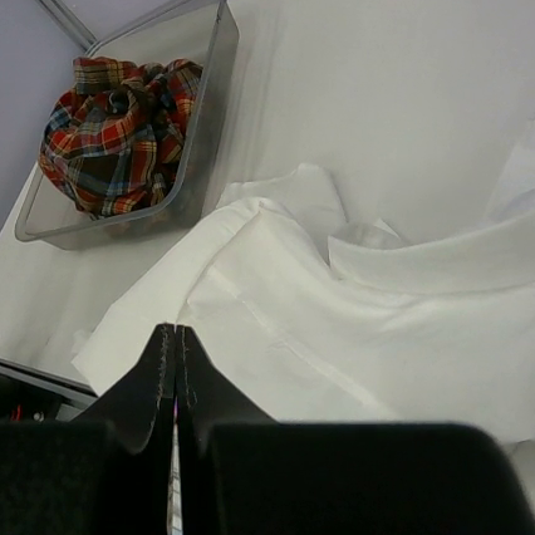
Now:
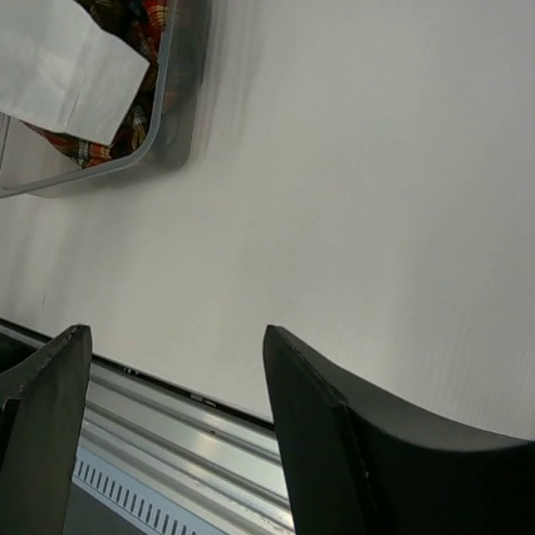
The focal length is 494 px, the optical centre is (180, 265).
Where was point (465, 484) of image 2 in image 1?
on the gripper
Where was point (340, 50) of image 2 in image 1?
[331, 143]
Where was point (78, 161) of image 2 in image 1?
[100, 217]
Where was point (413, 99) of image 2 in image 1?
[388, 178]
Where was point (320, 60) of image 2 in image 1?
[314, 149]
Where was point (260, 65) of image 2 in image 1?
[265, 151]
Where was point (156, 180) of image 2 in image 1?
[168, 237]
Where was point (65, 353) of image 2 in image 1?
on the gripper
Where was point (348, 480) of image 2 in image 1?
on the gripper
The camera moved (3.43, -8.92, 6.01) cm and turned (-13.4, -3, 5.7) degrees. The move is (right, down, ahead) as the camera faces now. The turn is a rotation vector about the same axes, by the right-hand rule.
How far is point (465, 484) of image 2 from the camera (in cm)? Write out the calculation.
Same point in image 1: it moves with the camera, so can't triangulate
Depth by eye ≈ 4.8 cm
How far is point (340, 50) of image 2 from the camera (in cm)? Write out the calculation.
Same point in image 1: (331, 143)
Lens distortion: small
Without the rotation = (331, 143) rotated by (13.4, 3, -5.7) degrees = (355, -11)
Disparity in y = -11 - 50 = -61 px
Pixels from centre = -11 - 265 = -276 px
Depth = (focal length × move down - pixels from centre × move ahead) / disparity = (494 × (-8.92) - (-276) × 6.01) / (-61) = (-4406.48 - (-1658.76)) / (-61) = -2747.72 / (-61) = 45.0 cm
